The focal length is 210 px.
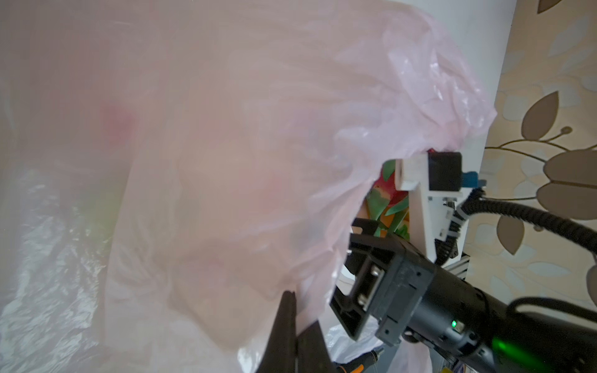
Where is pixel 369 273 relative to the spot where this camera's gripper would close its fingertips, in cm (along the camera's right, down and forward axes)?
(5.3, 0.9, 5.8)

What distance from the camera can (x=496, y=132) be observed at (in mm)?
599

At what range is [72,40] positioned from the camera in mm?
176

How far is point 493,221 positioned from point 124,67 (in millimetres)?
883

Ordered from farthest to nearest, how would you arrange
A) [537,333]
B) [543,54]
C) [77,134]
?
[543,54] → [77,134] → [537,333]

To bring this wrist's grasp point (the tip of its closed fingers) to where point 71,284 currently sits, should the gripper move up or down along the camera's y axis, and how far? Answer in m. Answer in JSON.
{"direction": "down", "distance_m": 0.038}

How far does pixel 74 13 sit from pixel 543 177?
0.895 m

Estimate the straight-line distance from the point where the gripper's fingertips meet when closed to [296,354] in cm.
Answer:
2.8

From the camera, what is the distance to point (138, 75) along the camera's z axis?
0.654ft

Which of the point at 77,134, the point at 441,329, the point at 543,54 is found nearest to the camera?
the point at 441,329

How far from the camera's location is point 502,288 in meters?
0.616

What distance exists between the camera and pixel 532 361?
12.7cm

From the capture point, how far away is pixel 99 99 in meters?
0.189

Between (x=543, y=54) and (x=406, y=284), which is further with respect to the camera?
(x=543, y=54)

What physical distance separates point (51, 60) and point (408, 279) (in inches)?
12.71

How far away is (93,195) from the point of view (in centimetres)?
20.0

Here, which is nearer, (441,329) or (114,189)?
(441,329)

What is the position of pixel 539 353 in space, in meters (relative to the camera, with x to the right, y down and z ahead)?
(0.147, 0.094, 0.126)

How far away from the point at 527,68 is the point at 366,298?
763mm

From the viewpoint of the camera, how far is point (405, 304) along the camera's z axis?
148 millimetres

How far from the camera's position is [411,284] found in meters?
0.146

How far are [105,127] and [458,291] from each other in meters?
0.339

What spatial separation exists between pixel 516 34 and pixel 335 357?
0.865m

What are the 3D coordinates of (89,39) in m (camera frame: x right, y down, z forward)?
(-0.180, -0.120, 0.180)

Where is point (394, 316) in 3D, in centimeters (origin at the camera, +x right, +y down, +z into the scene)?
(7.0, 8.7, 15.0)

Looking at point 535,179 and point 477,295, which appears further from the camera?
point 535,179

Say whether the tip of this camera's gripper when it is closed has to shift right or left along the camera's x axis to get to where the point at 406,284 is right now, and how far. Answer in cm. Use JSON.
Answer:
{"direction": "right", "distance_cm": 7.6}
